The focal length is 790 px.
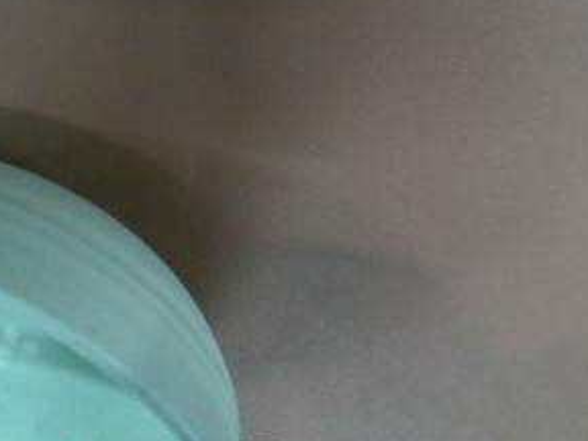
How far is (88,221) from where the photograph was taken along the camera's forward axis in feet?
0.458

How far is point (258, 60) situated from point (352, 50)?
19 millimetres

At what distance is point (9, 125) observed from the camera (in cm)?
17.2

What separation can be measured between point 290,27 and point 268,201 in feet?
0.132

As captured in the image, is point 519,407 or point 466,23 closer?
point 466,23

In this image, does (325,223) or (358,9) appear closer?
(358,9)

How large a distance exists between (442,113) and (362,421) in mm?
90

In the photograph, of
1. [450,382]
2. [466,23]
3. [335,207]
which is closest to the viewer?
[466,23]

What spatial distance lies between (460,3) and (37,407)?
13.6 cm

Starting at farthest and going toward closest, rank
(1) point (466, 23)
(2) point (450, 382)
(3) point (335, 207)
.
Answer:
(2) point (450, 382) → (3) point (335, 207) → (1) point (466, 23)

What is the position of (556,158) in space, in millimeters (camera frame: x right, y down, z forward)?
(54, -13, 161)

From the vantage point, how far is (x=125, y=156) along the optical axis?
17.3 centimetres

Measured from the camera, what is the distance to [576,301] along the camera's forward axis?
0.590ft

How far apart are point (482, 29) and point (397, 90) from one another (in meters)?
0.020

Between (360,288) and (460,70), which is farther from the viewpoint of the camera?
(360,288)

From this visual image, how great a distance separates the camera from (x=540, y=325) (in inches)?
7.27

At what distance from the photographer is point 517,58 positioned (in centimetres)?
15.1

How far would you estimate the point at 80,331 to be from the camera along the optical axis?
0.385 feet

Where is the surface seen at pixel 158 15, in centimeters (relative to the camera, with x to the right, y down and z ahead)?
(-2.7, -4.0, 15.5)

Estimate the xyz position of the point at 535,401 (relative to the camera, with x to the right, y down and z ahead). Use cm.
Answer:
(6.0, 4.5, 19.7)

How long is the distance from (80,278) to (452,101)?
0.262 feet

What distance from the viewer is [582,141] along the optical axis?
6.25 inches

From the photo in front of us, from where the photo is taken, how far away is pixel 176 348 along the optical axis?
0.134 meters
